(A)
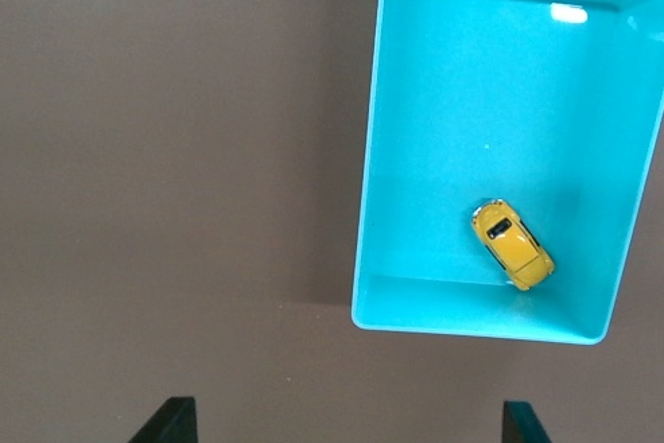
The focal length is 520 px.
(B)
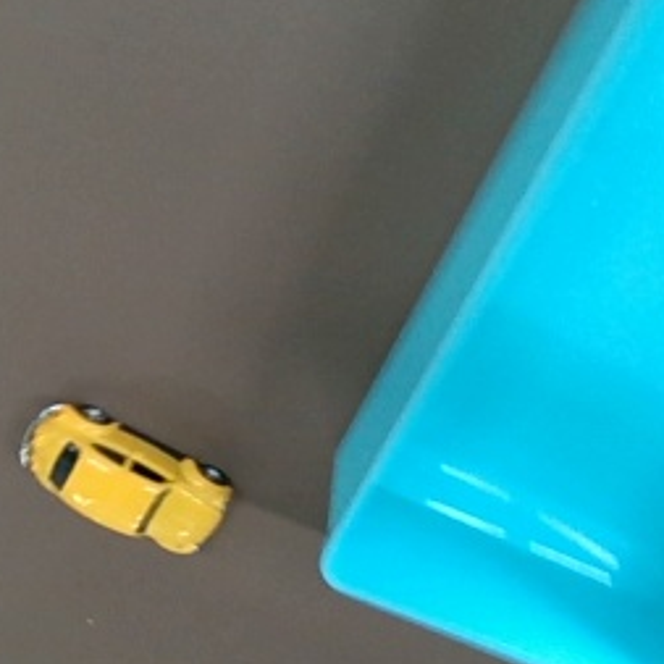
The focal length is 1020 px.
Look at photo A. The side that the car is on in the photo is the right.
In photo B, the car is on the left.
